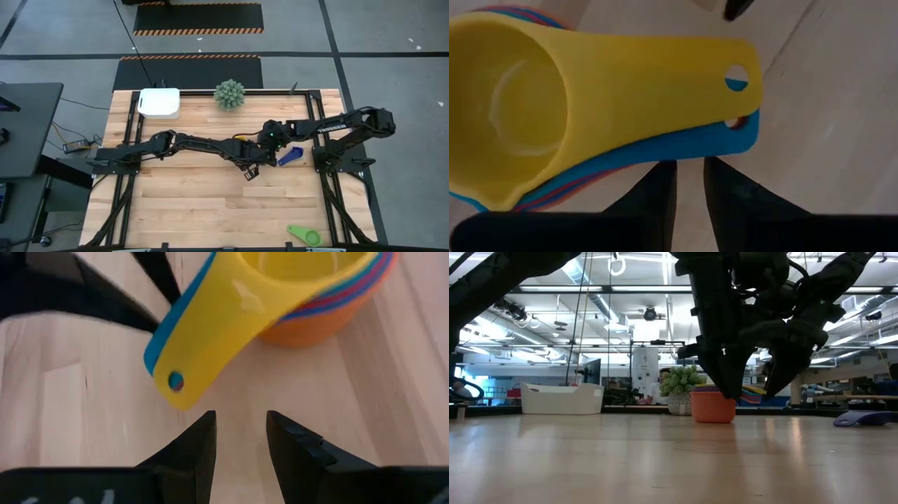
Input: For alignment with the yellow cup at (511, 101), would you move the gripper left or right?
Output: left
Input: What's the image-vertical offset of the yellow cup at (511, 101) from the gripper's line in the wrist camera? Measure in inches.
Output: up: 1.2
